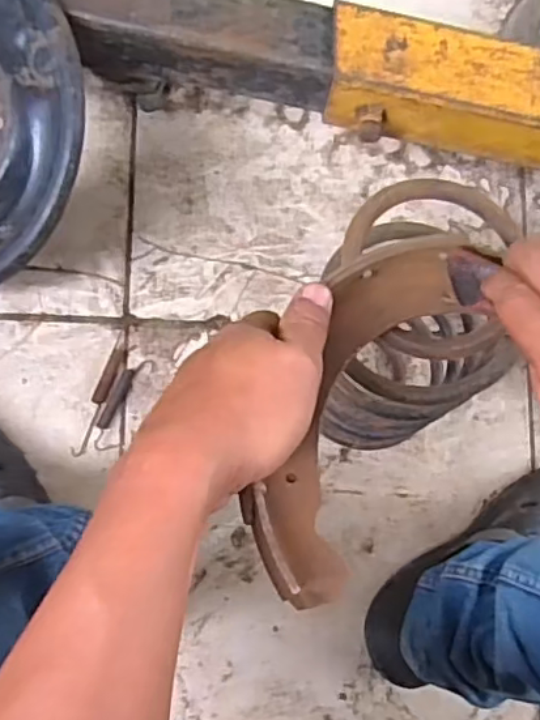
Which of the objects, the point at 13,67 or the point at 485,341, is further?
the point at 13,67

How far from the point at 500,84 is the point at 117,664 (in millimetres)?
540

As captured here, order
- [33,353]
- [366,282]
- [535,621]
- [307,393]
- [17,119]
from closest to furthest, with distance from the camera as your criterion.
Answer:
[307,393] → [366,282] → [535,621] → [17,119] → [33,353]

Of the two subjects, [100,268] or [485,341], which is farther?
[100,268]

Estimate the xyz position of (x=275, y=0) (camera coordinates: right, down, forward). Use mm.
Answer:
(6, -287, 608)

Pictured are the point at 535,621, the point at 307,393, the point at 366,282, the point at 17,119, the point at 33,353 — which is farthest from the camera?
the point at 33,353

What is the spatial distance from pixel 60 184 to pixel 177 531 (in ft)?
1.25

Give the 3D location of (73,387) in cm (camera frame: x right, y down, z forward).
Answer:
(-18.1, 2.7, 69.9)

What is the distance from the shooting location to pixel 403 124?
0.63 meters

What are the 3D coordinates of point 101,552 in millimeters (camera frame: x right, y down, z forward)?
(-61, 70, 270)

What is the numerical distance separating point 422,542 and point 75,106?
0.49 meters

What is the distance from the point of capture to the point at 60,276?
0.72 meters

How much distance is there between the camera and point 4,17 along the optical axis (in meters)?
0.60

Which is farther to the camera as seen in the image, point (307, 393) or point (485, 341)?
point (485, 341)

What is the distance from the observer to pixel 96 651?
251mm

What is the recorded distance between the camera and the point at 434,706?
2.184 ft

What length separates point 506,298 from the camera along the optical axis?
35.2 cm

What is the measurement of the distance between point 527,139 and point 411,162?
0.535 feet

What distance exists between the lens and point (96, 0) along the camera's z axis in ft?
1.94

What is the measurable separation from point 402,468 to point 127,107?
0.45 m

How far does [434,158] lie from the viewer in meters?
0.77

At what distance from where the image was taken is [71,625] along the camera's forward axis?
258 millimetres

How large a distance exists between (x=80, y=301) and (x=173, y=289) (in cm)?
8.7
